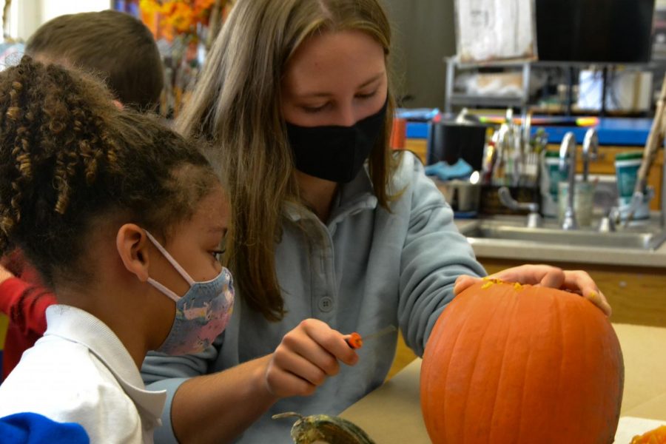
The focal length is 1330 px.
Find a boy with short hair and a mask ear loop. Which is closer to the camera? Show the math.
Boy with short hair: pixel (105, 52), depth ≈ 208.5 cm
Mask ear loop: pixel (175, 266), depth ≈ 136.7 cm
Comparison: 136.7 < 208.5
Answer: mask ear loop
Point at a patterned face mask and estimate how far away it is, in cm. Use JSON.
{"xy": [196, 309], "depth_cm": 140.1}
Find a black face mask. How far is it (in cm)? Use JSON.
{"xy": [335, 147], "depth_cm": 164.7}
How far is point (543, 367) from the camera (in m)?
1.320
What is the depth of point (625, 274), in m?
2.434
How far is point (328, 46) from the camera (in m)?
1.595
